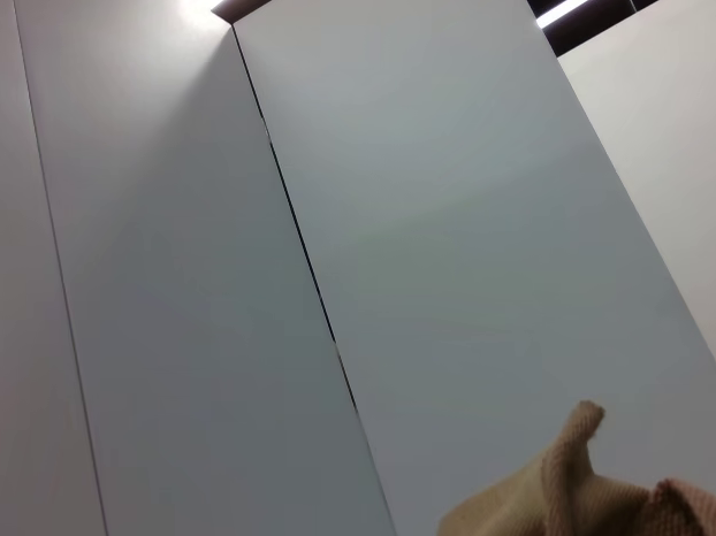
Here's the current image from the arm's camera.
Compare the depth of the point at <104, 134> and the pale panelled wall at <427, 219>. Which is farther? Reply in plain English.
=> From the camera's viewpoint, the farther of the point at <104, 134> and the pale panelled wall at <427, 219> is the pale panelled wall at <427, 219>.
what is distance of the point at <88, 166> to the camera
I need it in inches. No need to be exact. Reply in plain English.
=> The point at <88, 166> appears at a camera distance of 30 in.
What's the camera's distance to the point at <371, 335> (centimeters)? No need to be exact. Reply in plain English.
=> Relative to the camera, the point at <371, 335> sits at a depth of 101 cm.
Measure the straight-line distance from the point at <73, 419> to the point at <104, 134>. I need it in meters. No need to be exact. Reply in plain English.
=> The point at <73, 419> and the point at <104, 134> are 0.35 m apart.
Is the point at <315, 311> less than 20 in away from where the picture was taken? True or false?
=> false
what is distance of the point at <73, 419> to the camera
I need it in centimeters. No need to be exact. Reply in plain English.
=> Looking through the camera, the point at <73, 419> is about 60 cm away.
